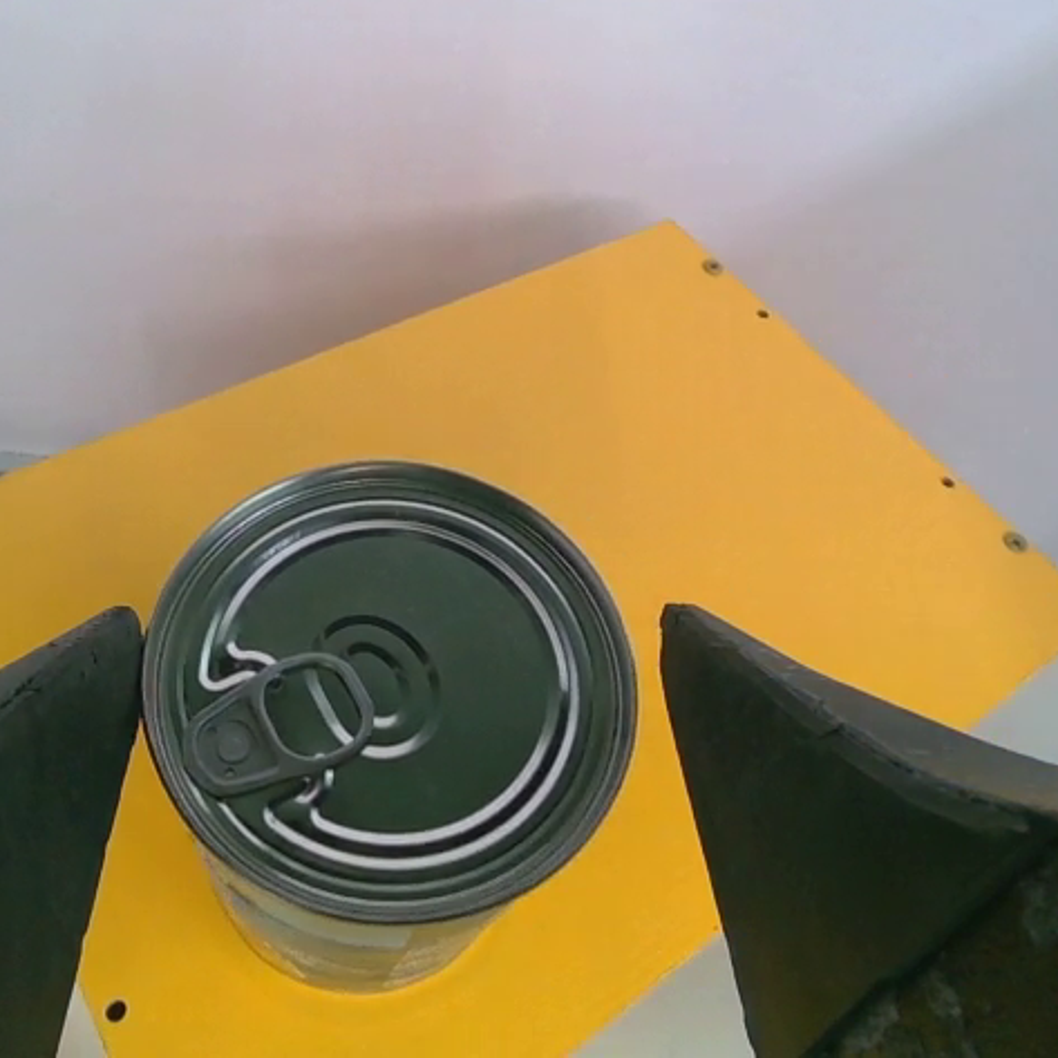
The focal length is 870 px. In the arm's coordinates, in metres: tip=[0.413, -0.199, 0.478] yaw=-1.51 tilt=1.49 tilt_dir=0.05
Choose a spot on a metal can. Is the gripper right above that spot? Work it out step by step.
Metal can: pixel (390, 672)
Spot straight below the gripper: (395, 655)
Gap right in the image ≈ -0.001 m
Gap up in the image ≈ -0.003 m
Image right, in the arm's axes = (cos(yaw), sin(yaw)) = (cos(-1.51), sin(-1.51)) = (0.061, -0.998)
Image up, in the arm's axes = (-sin(yaw), cos(yaw)) = (0.998, 0.061)
Move = gap right · image right + gap up · image up = -0.001 · (0.061, -0.998) + (-0.003) · (0.998, 0.061) = (-0.003, 0.001) m
Target = tip + move = (0.413, -0.199) + (-0.003, 0.001) = (0.410, -0.198) m
Distance to move = √((-0.003)² + 0.001²) = 0.003 m
Lined up (within 0.02 m)? 0.003 < 0.02, so yes
